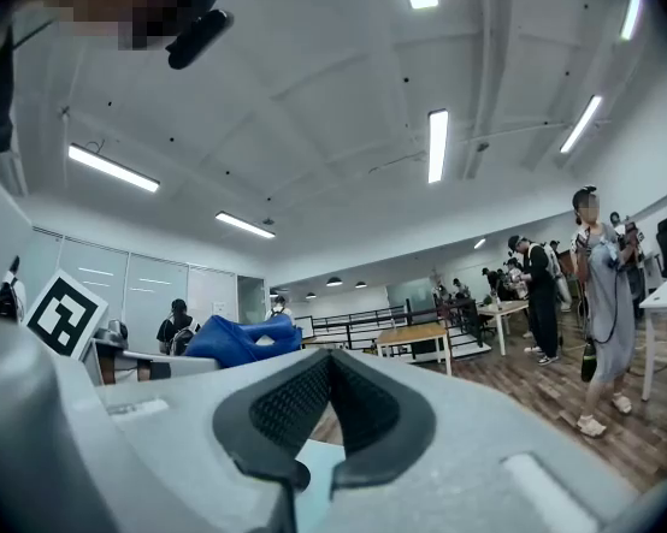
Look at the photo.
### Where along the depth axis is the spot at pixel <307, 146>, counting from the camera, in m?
2.521 m

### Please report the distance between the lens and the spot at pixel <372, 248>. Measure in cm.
381.1 cm

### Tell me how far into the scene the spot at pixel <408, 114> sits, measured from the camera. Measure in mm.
2023 mm

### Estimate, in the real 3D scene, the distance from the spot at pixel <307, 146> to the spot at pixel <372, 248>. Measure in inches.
92.3 in

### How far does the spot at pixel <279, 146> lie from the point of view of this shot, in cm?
243.5 cm

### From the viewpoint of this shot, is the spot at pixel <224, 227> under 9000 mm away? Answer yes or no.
yes

